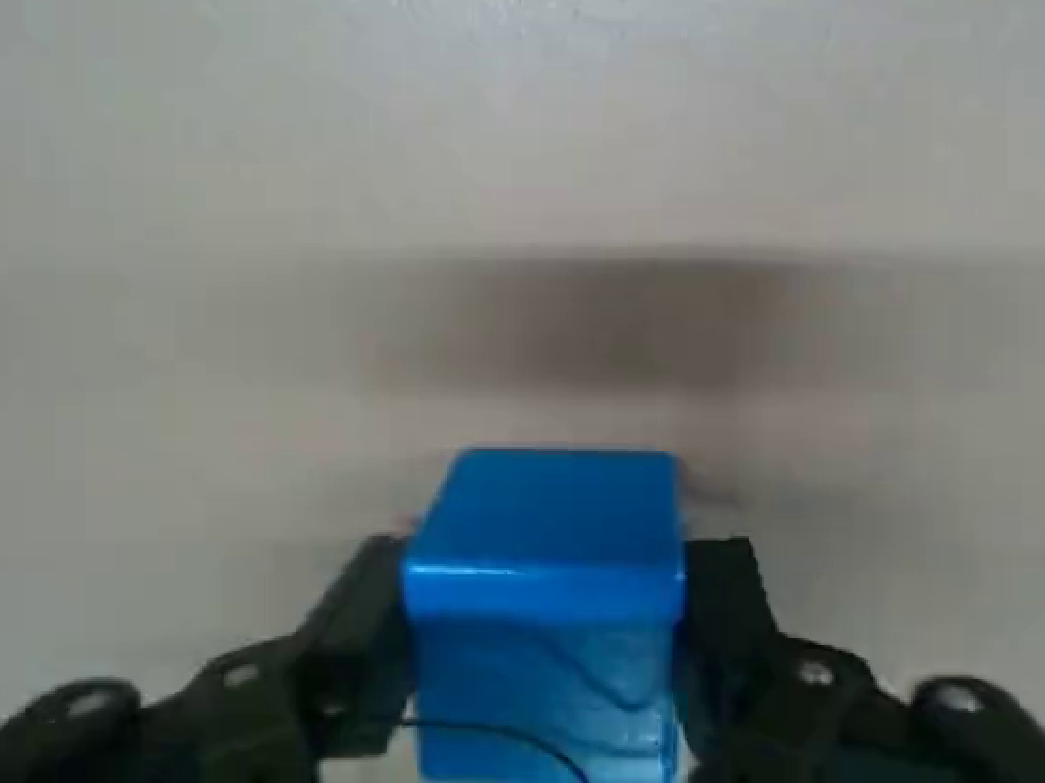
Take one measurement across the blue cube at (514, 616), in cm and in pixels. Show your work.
Real span ≈ 4.5 cm
Edge pixels: (408, 616), (680, 616)
Span in pixels = 680 - 408 = 272 px
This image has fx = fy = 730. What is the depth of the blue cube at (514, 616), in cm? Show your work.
Distance from the camera = focal length · real span / span in pixels = 730 · 4.5 / 272 = 12.1 cm
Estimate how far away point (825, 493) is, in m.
0.169
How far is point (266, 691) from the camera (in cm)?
9.6
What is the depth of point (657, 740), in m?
0.126
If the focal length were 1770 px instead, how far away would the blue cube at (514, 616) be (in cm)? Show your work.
Distance from the camera = focal length · real span / span in pixels = 1770 · 4.5 / 272 = 29.3 cm
